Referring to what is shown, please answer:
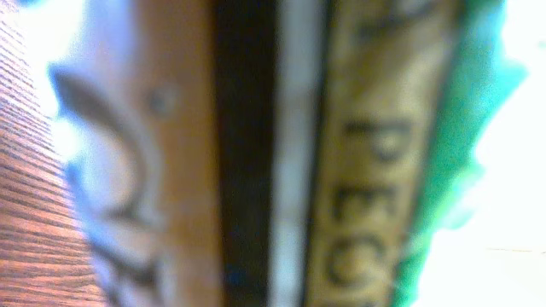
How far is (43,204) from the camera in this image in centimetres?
12.3

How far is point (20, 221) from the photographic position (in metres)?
0.116

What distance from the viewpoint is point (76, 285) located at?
0.132m

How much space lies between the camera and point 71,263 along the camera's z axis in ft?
0.427

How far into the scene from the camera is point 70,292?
13.0 cm

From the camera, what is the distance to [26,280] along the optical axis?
117 millimetres

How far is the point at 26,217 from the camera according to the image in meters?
0.117

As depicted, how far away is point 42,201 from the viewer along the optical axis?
12.3 centimetres

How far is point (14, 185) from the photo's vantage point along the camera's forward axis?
11.4 centimetres
